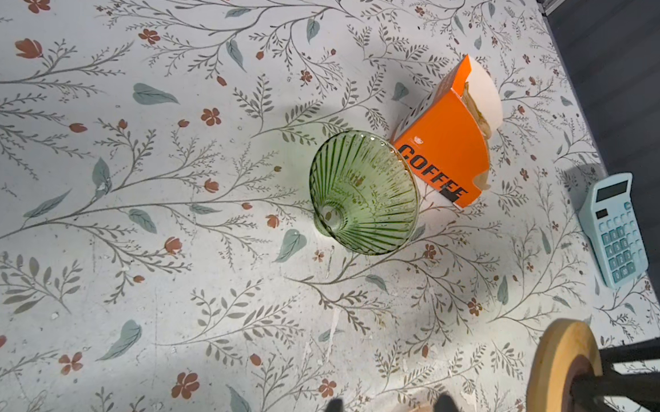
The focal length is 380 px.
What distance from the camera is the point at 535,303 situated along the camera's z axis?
436 millimetres

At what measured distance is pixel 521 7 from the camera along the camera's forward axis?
0.632 m

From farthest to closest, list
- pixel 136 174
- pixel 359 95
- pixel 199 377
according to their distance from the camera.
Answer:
pixel 359 95 → pixel 136 174 → pixel 199 377

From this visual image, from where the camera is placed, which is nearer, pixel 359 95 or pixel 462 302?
pixel 462 302

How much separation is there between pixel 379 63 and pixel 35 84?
314 millimetres

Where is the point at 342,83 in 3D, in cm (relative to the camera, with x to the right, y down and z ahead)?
(1.6, -12.6, 42.3)

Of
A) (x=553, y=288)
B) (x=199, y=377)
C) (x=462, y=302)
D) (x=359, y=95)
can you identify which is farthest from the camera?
(x=553, y=288)

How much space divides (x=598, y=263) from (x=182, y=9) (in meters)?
0.589

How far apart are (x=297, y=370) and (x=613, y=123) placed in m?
0.676

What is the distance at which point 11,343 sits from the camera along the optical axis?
265mm

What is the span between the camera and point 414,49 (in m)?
0.489

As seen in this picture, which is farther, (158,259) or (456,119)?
(456,119)

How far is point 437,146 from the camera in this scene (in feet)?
1.230

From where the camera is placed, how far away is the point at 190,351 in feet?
0.970

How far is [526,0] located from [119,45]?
64.5 centimetres

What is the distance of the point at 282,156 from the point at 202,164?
6.9 centimetres

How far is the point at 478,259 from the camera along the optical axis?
422 millimetres

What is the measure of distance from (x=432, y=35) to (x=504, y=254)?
0.291 meters

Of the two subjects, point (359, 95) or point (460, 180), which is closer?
point (460, 180)

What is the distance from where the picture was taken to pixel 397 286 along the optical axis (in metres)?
0.373

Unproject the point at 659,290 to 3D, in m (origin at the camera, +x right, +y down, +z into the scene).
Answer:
(0.568, 0.136, 0.588)

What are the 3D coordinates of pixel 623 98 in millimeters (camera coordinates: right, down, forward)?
(521, -180, 612)

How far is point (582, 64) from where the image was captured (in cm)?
66.8
